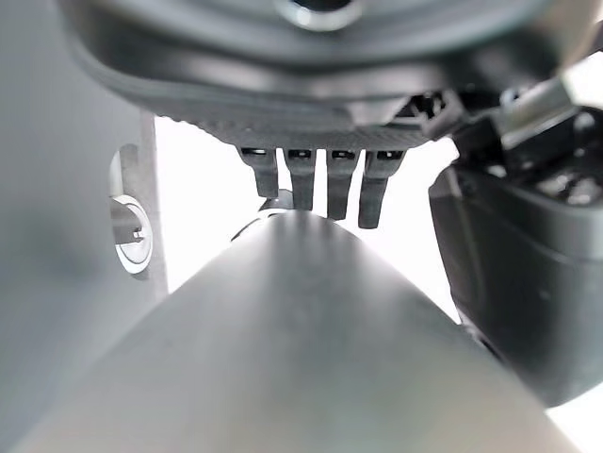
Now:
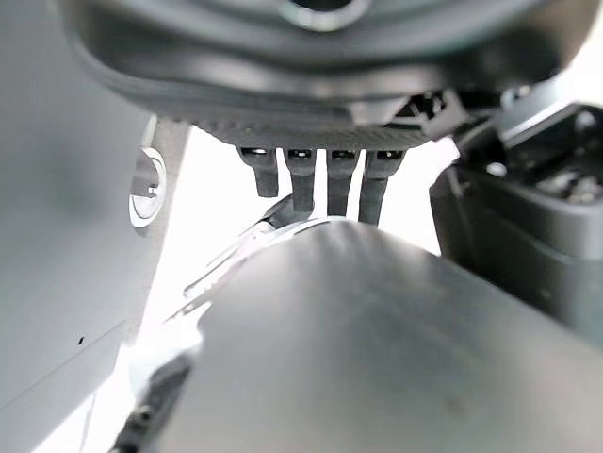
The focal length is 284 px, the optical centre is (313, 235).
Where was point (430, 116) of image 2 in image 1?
on the gripper
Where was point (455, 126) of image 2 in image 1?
on the gripper
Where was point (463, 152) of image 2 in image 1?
on the gripper
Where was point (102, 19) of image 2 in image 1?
on the gripper
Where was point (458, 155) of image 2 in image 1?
on the gripper
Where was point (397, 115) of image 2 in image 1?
on the gripper
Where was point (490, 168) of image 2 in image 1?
on the gripper
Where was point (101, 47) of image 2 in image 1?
on the gripper
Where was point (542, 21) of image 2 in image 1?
on the gripper
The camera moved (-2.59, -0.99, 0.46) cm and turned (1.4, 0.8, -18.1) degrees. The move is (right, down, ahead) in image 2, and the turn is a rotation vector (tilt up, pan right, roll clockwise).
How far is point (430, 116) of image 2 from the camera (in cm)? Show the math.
Same point in image 1: it moves with the camera, so can't triangulate
Depth by eye ~ 6.3 cm
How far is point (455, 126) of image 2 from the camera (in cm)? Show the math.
Same point in image 1: it moves with the camera, so can't triangulate
Depth by eye ~ 6.3 cm
